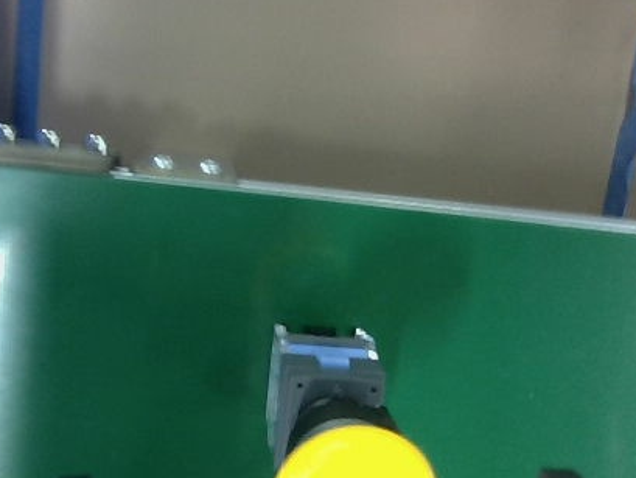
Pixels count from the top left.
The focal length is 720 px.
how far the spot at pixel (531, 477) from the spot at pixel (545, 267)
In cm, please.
approx 7.3 centimeters
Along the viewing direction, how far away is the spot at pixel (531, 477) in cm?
25.2 centimeters from the camera.
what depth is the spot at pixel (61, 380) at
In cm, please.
The spot at pixel (61, 380) sits about 22.4 centimeters away.
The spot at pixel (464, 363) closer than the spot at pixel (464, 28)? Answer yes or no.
Yes
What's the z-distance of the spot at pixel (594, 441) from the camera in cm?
Its depth is about 25.3 centimeters.
